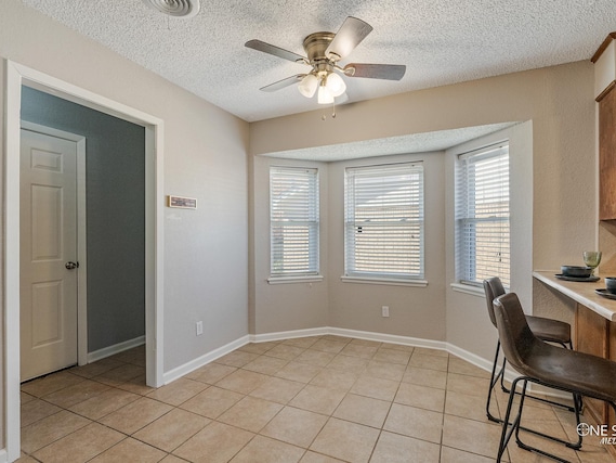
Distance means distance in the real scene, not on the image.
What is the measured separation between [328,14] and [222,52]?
85 cm

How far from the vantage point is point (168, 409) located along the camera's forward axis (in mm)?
2268

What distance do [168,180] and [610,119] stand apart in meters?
3.32

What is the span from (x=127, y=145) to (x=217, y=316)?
2.14 meters

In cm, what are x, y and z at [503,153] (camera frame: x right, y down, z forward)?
(174, -69, 272)

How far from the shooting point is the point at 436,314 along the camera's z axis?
10.9ft

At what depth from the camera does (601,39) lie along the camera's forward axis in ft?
6.61

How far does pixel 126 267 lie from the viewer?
3.54m

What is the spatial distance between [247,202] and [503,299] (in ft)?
9.27

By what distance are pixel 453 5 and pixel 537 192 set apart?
151cm

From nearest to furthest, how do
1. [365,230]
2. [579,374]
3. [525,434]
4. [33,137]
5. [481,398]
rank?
[579,374], [525,434], [481,398], [33,137], [365,230]

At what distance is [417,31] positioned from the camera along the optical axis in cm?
198

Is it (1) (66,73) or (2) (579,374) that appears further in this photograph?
(1) (66,73)

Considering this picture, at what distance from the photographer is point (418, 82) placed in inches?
105

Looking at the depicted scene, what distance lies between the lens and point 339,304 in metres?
3.82

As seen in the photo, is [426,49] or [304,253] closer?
[426,49]

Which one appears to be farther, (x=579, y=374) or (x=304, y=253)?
(x=304, y=253)

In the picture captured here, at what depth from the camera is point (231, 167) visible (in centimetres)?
342

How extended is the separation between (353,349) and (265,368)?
3.20 ft

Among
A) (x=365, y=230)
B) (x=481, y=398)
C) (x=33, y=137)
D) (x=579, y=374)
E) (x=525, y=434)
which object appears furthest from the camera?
(x=365, y=230)

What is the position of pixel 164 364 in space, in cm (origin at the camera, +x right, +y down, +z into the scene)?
(-120, 111, 265)

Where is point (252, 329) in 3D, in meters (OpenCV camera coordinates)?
(-0.64, 1.13, 3.64)

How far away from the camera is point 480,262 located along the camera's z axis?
9.85 ft
